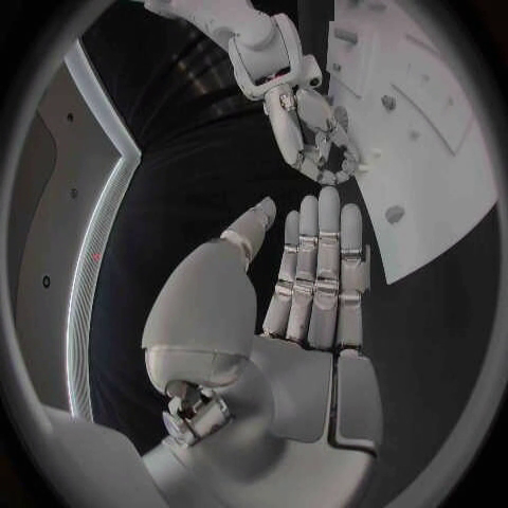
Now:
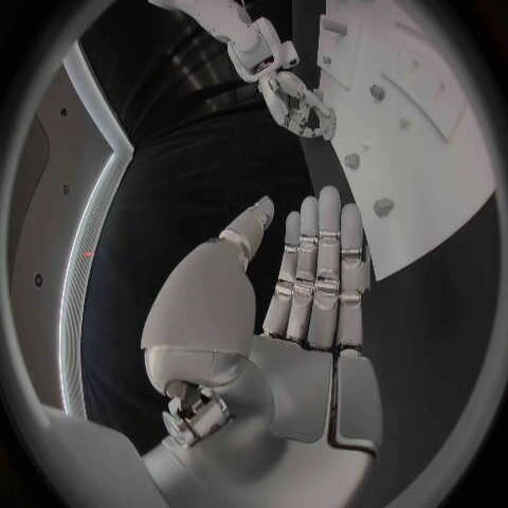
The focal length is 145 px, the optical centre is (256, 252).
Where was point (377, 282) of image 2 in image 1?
[387, 285]
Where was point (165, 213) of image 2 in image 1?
[173, 217]
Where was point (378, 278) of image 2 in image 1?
[388, 282]
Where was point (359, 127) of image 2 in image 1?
[370, 136]
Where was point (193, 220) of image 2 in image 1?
[201, 224]
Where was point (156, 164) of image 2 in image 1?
[163, 168]
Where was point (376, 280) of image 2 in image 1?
[387, 284]
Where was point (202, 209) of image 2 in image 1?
[210, 213]
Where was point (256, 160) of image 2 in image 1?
[263, 164]
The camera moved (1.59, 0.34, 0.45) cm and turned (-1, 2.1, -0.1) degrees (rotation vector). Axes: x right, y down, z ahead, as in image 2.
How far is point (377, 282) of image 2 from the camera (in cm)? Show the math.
In image 1: (387, 285)
Lens distortion: too large to triangulate
Depth ≈ 16.3 cm
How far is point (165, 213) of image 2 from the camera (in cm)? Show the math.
In image 1: (173, 217)
Lens distortion: too large to triangulate
Depth ≈ 81.7 cm
